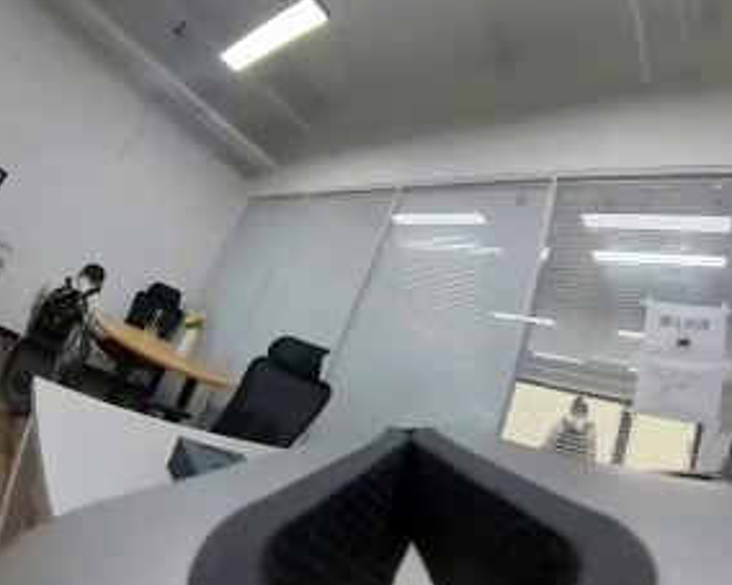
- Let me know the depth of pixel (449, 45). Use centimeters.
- Estimated at 274.1 cm.
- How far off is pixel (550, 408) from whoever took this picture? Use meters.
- About 1.556 m.
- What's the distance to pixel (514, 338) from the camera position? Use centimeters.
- Looks like 179.3 cm.
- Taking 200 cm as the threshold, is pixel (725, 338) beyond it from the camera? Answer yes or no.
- no
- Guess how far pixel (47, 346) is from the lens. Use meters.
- It's 2.142 m away.
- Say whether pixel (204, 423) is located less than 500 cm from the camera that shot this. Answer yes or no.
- yes
